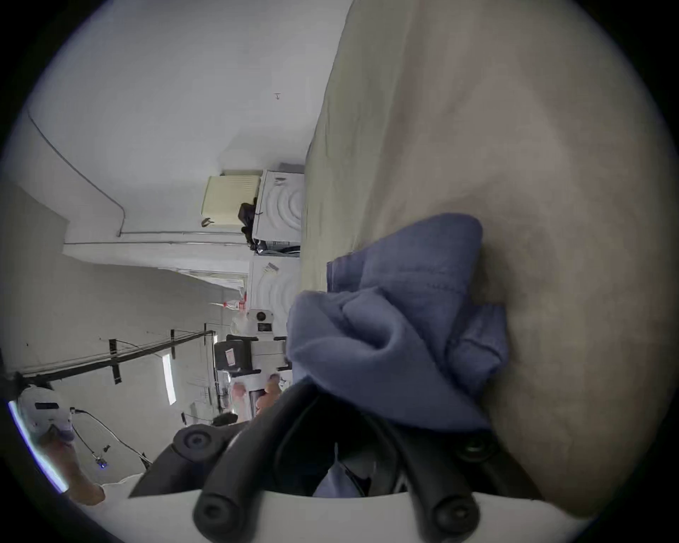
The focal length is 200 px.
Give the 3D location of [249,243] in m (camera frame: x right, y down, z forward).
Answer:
(-0.638, -0.200, 1.334)

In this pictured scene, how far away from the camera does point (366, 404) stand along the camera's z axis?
0.206 ft

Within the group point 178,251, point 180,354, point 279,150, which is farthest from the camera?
point 180,354

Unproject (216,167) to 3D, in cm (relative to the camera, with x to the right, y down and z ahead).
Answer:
(-105.2, -89.4, 136.4)

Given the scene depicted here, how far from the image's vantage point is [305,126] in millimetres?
1058

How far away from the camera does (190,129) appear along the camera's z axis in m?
0.89

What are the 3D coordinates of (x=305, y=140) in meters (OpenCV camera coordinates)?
(-0.238, -0.908, 1.184)

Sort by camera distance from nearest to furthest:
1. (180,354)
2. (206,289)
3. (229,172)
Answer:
(229,172), (180,354), (206,289)

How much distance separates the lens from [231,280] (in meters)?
2.97

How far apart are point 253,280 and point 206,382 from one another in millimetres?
6394

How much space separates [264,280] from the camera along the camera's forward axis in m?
1.19

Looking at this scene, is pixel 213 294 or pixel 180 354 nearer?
pixel 180 354

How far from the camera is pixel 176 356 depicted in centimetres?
472.2

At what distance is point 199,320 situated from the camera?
18.630ft

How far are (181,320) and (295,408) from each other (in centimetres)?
740.5

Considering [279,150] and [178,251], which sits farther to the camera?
[178,251]

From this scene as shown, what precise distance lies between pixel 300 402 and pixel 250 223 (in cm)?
140.3

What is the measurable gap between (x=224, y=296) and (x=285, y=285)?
677.5 centimetres

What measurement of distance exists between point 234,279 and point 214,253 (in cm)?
105.5

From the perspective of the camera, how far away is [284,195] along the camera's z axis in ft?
4.35

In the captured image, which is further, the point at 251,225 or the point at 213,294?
the point at 213,294

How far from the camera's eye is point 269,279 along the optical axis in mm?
1202

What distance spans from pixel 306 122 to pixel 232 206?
827mm
